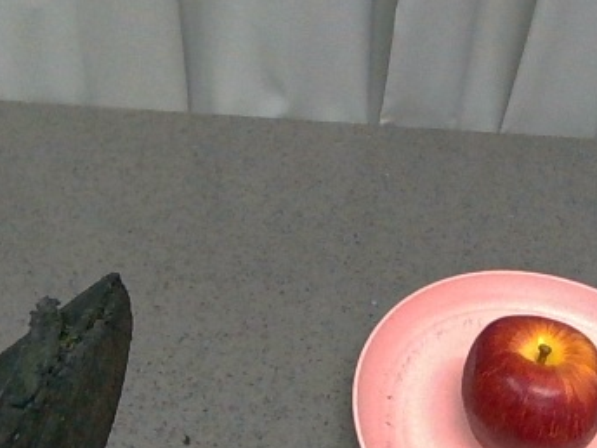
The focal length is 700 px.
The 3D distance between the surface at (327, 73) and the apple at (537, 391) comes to 42.3 centimetres.
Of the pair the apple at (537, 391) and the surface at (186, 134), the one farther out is the surface at (186, 134).
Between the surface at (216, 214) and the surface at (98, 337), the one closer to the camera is the surface at (98, 337).
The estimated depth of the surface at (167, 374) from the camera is 45.7 centimetres.
